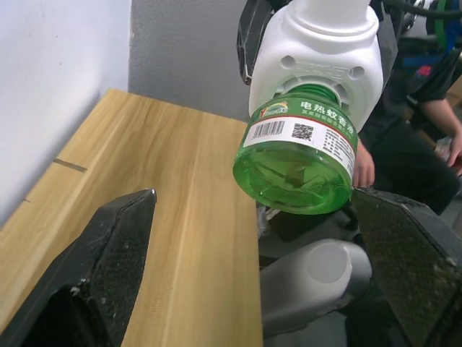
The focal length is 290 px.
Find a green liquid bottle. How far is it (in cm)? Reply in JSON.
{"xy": [294, 165], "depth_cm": 9.4}
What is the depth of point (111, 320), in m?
0.064
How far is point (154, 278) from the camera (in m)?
0.298
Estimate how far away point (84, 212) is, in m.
0.336
